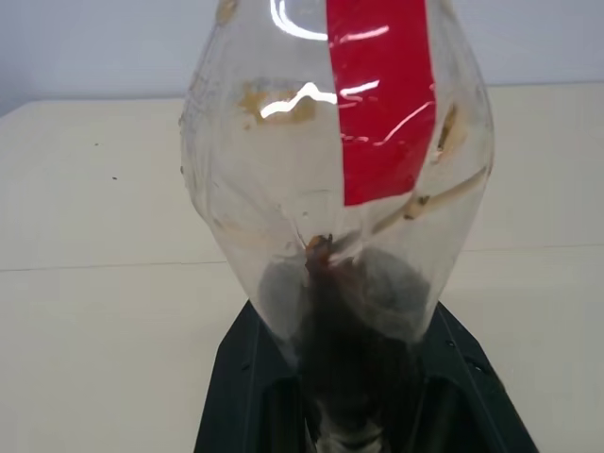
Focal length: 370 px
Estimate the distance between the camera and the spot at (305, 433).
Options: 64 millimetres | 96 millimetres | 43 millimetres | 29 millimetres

64 millimetres

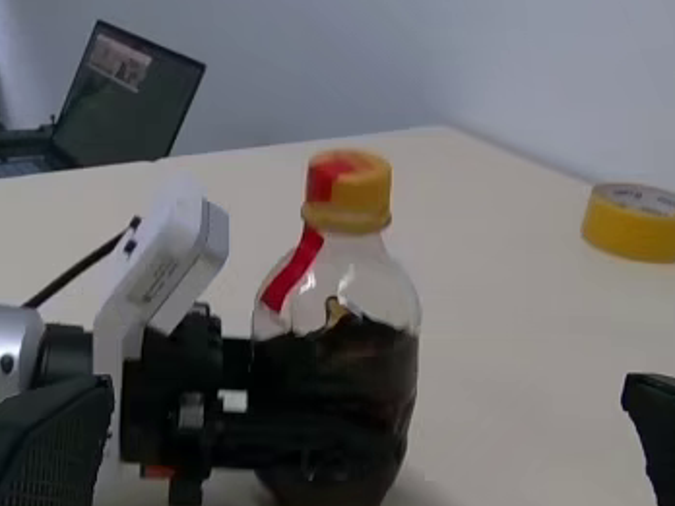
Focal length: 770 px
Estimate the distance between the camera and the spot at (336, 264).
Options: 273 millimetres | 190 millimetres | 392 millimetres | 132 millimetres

273 millimetres

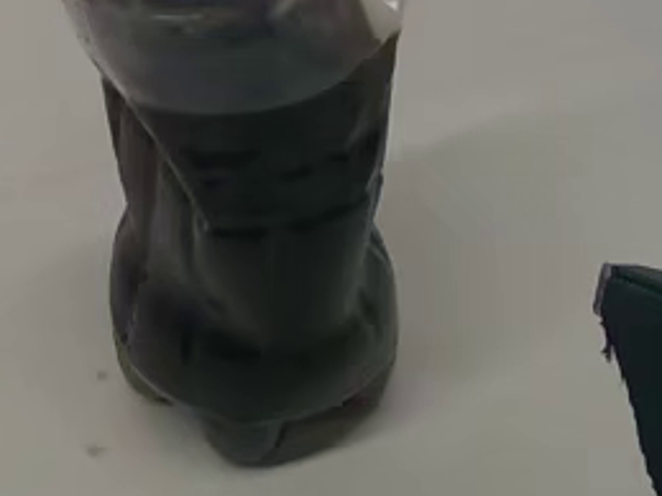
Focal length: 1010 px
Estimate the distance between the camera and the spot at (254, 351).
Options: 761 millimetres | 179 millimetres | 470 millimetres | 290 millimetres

179 millimetres

